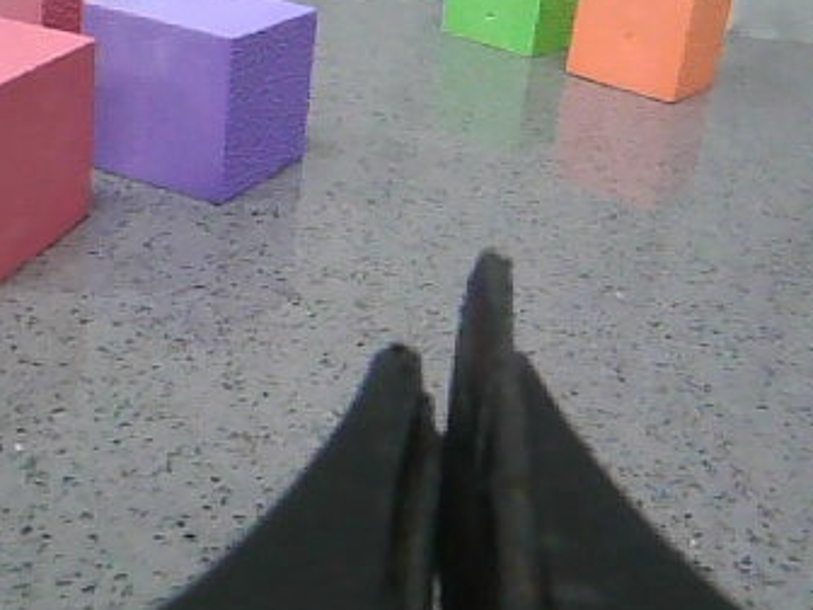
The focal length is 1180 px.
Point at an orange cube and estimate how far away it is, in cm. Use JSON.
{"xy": [652, 18], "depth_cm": 59.6}
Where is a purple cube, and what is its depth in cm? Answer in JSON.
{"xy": [202, 61], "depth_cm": 39.7}
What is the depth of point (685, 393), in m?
0.33
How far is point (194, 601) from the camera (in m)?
0.07
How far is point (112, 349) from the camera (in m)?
0.32
